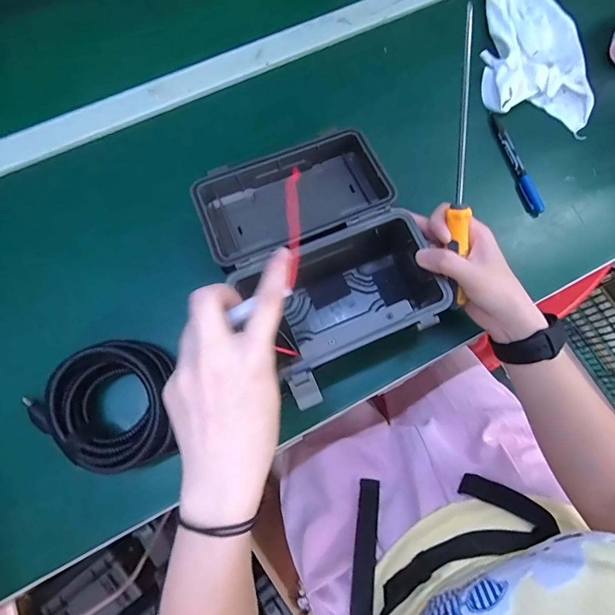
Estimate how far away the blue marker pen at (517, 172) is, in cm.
46.9
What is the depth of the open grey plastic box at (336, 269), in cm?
38.9
